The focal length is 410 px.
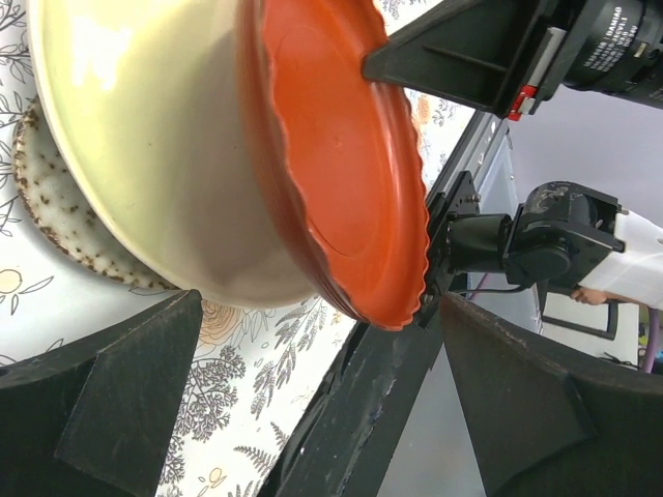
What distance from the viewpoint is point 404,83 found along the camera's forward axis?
0.776 feet

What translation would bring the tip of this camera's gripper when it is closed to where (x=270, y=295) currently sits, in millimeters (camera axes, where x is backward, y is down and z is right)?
(-52, 3, -25)

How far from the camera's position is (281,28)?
6.13 inches

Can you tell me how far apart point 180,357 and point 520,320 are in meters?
0.75

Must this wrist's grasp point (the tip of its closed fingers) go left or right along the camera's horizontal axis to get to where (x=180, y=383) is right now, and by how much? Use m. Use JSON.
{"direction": "left", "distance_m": 0.045}

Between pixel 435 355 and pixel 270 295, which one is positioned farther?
pixel 435 355

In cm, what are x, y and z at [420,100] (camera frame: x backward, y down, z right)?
(-39.4, -14.7, 9.4)

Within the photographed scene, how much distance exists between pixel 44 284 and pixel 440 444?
43.7cm

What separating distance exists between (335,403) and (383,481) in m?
0.12

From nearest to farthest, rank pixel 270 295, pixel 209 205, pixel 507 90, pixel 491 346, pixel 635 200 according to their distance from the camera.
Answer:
1. pixel 491 346
2. pixel 209 205
3. pixel 270 295
4. pixel 507 90
5. pixel 635 200

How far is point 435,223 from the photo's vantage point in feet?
1.39

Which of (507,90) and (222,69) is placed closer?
(222,69)

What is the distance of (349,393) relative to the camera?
1.018 ft

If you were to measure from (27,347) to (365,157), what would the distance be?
0.569 feet

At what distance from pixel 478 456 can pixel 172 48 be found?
183mm

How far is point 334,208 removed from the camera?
18.0cm

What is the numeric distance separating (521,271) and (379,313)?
9.79 inches

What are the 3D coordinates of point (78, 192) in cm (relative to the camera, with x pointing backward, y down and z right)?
(-15.2, -2.3, -9.2)

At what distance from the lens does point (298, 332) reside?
0.26 meters

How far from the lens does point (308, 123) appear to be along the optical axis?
0.17 metres

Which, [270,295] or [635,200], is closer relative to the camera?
[270,295]

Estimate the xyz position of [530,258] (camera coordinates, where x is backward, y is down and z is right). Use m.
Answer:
(-0.354, 0.005, 0.182)

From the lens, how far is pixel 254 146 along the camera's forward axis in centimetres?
11.6

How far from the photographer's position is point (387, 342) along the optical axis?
35.4 cm

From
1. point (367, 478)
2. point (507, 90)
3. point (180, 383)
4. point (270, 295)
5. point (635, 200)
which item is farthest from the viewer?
point (635, 200)

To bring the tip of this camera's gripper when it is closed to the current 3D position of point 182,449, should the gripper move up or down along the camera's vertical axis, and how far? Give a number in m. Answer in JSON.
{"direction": "down", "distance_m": 0.078}

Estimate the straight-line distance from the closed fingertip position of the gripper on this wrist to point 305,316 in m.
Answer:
0.12
